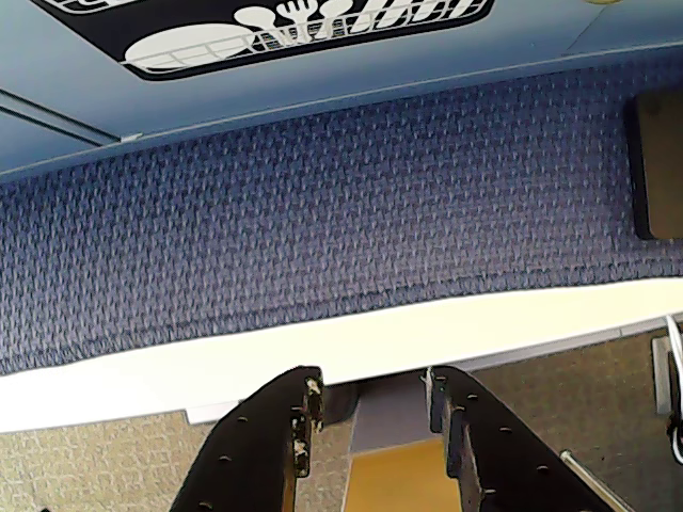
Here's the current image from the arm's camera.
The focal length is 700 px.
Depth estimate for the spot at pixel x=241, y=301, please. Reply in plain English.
Somewhere near 0.34 m.
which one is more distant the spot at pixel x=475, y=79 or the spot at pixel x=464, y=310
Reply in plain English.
The spot at pixel x=464, y=310, I'd say.
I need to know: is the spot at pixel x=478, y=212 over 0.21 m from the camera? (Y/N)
Y
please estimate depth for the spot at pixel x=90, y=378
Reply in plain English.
I'd estimate 0.39 m.
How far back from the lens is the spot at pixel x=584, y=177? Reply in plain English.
It's about 0.33 m away.
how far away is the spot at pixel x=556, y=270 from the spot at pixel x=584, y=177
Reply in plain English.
roughly 0.05 m
